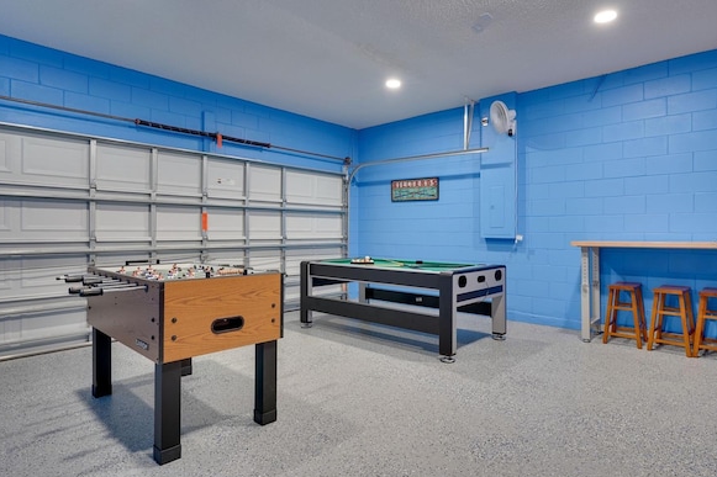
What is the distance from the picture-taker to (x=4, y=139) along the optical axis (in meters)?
3.67

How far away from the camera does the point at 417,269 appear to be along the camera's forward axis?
12.7ft

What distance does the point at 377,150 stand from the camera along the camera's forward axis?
22.4 ft

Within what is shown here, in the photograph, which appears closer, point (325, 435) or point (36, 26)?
point (325, 435)

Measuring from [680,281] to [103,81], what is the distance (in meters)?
6.14

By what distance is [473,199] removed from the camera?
18.6 feet

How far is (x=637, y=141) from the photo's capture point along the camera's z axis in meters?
4.34

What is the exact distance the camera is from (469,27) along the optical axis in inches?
141

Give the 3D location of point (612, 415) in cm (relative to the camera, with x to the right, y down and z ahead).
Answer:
(151, 106, 245)

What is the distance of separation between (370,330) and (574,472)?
2904mm

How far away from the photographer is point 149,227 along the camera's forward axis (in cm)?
455

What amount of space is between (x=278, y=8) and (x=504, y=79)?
2731 mm

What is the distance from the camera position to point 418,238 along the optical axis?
6.25 meters

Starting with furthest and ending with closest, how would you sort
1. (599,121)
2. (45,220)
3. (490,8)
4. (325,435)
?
(599,121), (45,220), (490,8), (325,435)

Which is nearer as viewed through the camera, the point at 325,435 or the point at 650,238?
the point at 325,435

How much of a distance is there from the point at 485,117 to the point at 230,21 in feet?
10.9

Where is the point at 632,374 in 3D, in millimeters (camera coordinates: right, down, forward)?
(2125, 1054, 3190)

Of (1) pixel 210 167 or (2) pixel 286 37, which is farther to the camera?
(1) pixel 210 167

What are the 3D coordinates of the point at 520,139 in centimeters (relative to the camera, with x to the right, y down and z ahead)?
(202, -123, 519)

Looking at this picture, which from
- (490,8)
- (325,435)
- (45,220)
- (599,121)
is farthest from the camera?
(599,121)

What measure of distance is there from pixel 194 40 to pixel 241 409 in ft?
10.7

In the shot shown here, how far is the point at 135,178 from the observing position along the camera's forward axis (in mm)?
4452

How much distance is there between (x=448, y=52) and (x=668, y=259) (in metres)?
3.02
